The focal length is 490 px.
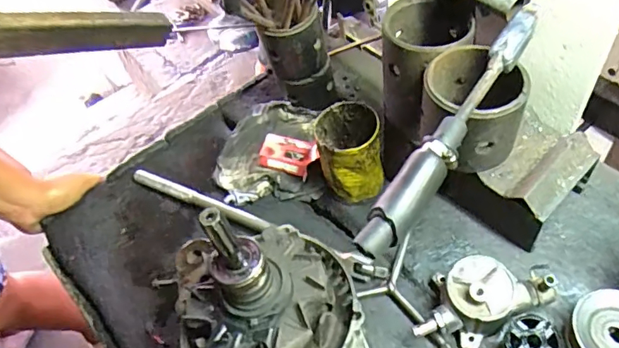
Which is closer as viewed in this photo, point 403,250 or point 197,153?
point 403,250

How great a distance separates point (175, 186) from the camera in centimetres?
66.8

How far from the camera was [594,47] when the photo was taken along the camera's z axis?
653 millimetres

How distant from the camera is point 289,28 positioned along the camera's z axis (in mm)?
570

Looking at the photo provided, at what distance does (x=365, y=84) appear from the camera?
720 millimetres

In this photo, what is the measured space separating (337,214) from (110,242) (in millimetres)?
292

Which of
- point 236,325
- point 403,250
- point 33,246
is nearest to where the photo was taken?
point 236,325

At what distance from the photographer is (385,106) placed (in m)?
0.556

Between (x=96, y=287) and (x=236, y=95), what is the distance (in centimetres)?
32.4

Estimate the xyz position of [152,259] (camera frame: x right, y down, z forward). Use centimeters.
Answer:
(-19.4, 10.6, 63.6)

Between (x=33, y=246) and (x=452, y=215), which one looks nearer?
(x=452, y=215)

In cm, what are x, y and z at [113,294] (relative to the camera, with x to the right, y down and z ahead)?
(-23.1, 14.2, 61.4)

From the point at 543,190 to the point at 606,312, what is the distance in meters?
0.129

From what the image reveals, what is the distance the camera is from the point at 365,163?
55.2 cm

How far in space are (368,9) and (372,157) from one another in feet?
0.692

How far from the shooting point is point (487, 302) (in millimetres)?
462

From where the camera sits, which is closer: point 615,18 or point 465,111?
point 465,111

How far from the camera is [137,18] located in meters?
0.431

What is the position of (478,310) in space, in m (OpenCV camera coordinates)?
(0.163, 0.131, 0.465)

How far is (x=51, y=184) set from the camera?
662mm

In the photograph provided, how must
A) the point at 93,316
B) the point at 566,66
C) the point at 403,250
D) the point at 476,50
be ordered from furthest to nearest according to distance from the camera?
1. the point at 566,66
2. the point at 93,316
3. the point at 403,250
4. the point at 476,50

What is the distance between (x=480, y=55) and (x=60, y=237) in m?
0.556

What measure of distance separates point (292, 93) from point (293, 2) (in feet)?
0.548
